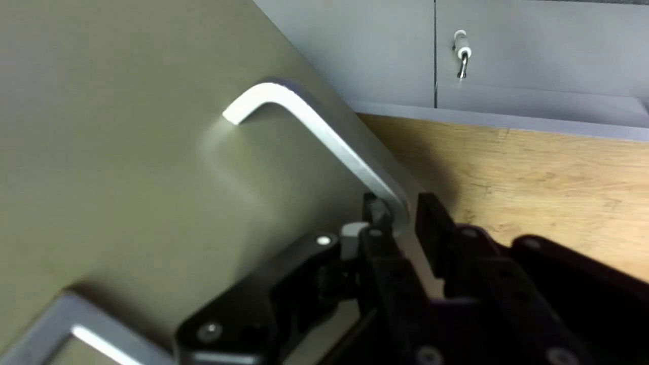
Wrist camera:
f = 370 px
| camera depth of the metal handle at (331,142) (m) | 0.157 |
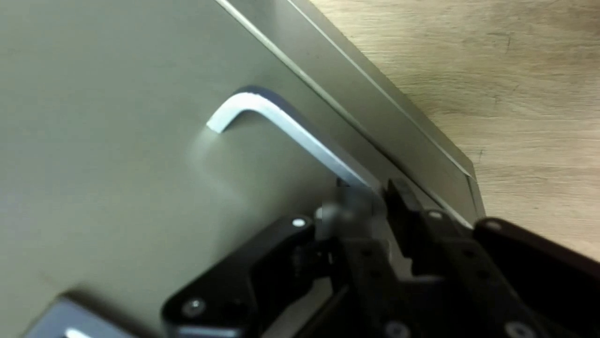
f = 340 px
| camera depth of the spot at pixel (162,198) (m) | 0.127 |
